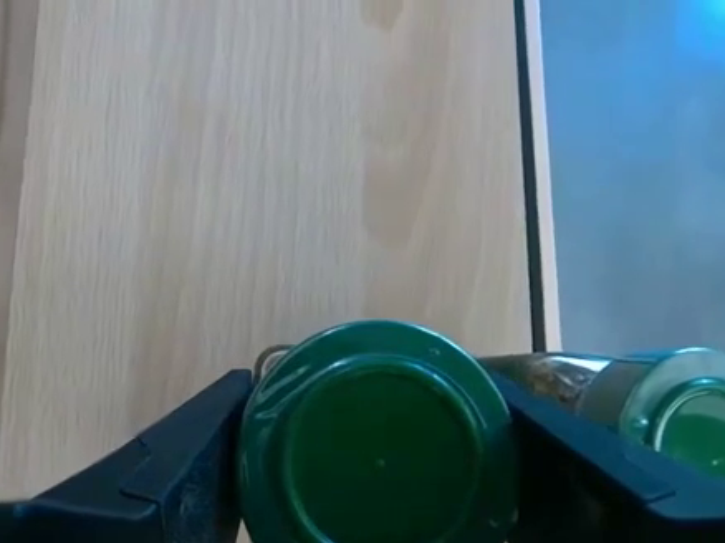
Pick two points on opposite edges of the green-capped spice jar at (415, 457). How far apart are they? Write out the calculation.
Actual span ≈ 4.2 cm
Endpoints: (239, 457), (513, 457)
Span in the image = 513 - 239 = 274 px
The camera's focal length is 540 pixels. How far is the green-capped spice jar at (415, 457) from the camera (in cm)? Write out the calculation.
Depth = focal length · actual span / span in the image = 540 · 4.2 / 274 = 8.3 cm
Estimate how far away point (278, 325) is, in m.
0.196
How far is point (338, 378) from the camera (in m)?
0.081
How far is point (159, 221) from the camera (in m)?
0.194
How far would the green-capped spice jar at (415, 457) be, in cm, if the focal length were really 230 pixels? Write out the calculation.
Depth = focal length · actual span / span in the image = 230 · 4.2 / 274 = 3.5 cm
